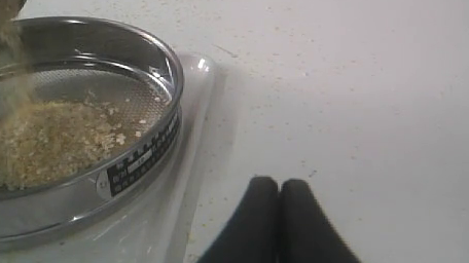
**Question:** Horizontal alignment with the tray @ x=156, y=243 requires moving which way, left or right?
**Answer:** Left

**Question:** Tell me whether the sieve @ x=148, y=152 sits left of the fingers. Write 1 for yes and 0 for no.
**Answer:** 1

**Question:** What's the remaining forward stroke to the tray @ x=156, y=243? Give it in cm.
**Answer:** 16.1 cm

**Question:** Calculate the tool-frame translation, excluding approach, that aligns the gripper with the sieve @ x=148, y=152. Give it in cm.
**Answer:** 8.5 cm left, 9.3 cm down

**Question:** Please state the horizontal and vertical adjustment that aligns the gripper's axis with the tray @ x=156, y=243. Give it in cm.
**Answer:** 7.4 cm left, 13.6 cm down

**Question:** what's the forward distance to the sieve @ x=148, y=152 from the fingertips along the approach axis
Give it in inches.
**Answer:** 7.9 in

